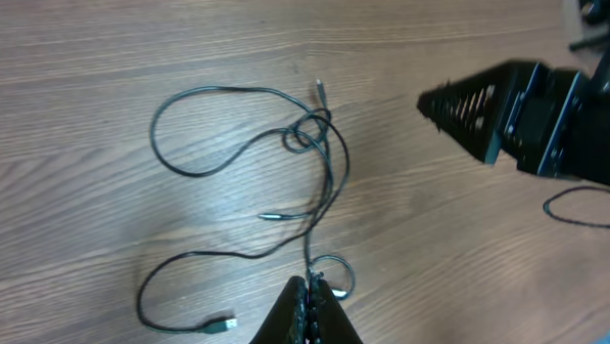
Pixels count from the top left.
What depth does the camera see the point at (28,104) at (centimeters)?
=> 38.5 cm, roughly.
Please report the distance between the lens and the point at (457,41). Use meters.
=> It's roughly 0.606 m from the lens.
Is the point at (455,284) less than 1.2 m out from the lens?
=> Yep.
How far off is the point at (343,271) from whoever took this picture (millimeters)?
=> It's roughly 484 mm from the lens.
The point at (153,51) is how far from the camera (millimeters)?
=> Depth: 436 mm.
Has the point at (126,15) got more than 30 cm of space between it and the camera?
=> Yep.
